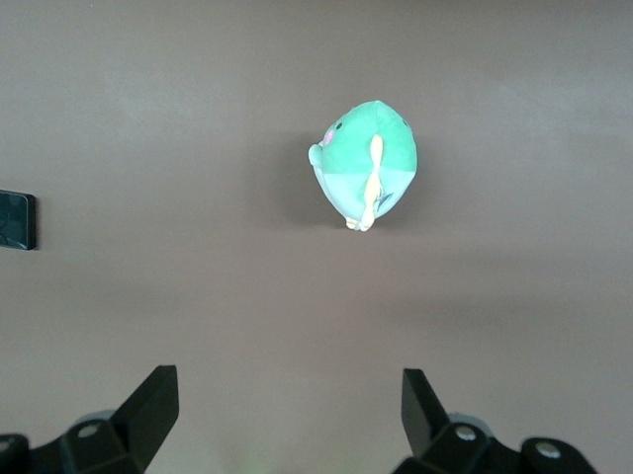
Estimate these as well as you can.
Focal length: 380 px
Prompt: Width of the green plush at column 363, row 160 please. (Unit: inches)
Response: 4.5in

